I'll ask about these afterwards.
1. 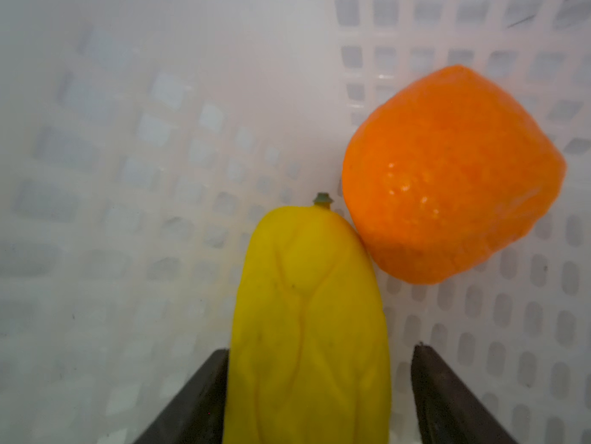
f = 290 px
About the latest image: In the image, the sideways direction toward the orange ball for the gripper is right.
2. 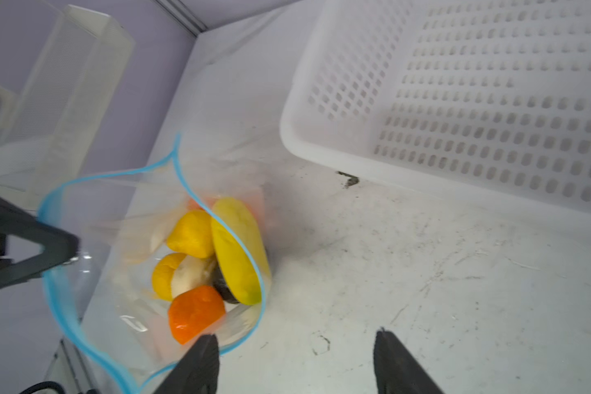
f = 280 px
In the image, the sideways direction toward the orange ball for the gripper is left.
